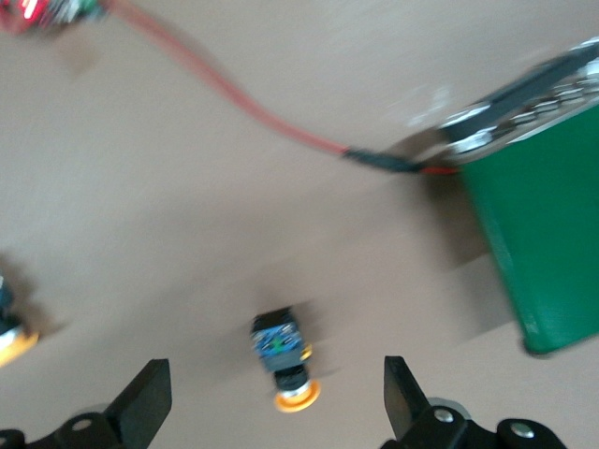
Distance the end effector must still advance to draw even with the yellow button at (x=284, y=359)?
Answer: approx. 119 millimetres
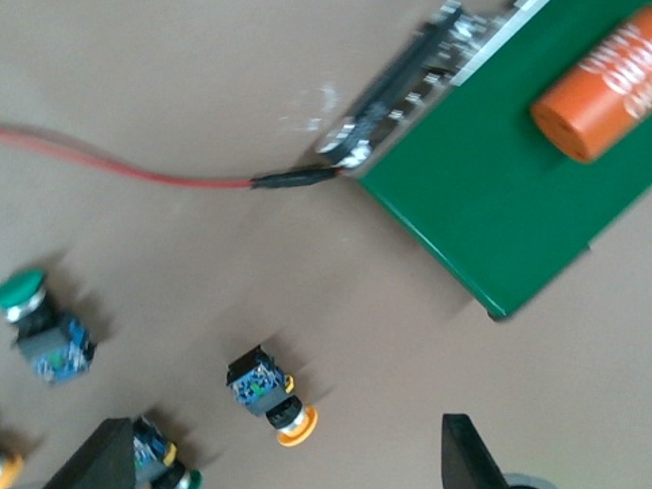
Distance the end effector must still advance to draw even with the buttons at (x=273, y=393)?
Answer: approx. 232 millimetres
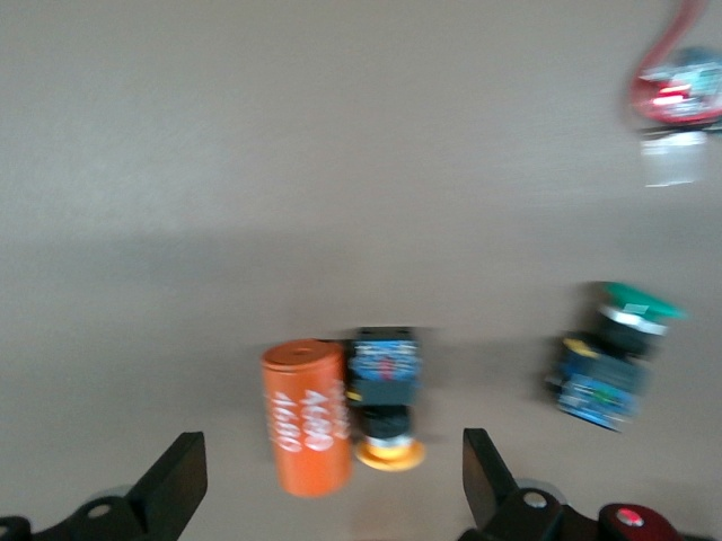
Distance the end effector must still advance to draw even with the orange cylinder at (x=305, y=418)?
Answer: approx. 77 millimetres
